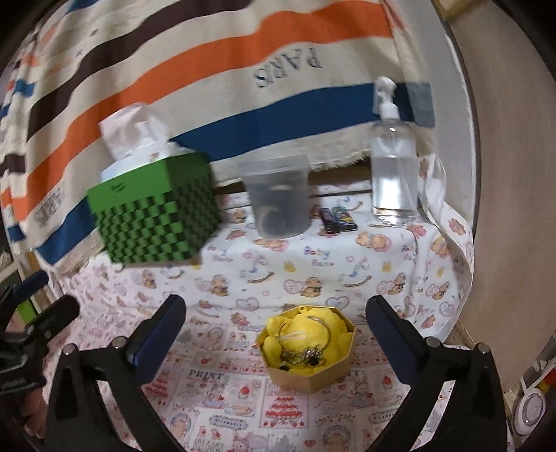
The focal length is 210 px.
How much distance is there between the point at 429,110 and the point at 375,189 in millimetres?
147

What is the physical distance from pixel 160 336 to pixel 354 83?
14.20 inches

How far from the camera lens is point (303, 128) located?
0.911 feet

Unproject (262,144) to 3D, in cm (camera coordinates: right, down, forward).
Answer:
(-2.2, -14.3, 31.8)

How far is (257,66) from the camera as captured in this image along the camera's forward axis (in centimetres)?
25.8

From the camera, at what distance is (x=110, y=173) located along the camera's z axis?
0.25m

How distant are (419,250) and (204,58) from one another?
423mm

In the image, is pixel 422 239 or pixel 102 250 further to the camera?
pixel 102 250

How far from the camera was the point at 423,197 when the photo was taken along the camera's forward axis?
250 millimetres

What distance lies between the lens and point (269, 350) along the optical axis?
9.36 inches

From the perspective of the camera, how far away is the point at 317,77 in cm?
22.5

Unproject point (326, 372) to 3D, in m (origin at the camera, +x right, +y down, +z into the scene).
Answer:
(0.053, 0.146, 0.187)

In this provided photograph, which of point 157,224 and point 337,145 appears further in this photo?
point 337,145

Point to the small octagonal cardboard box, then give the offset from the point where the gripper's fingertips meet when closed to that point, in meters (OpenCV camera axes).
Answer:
(309, 377), offset (0.033, 0.110, 0.052)

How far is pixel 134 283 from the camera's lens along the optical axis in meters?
0.31

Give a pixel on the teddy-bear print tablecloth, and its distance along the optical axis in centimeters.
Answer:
(313,264), 26.2 centimeters

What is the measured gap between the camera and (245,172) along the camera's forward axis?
0.820 ft

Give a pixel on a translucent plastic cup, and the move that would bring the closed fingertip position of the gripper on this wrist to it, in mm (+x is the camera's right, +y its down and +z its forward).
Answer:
(278, 198), offset (1, -81, 131)

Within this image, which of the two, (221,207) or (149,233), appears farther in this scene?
(221,207)

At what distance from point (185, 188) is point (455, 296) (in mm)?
453

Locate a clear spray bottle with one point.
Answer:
(393, 160)
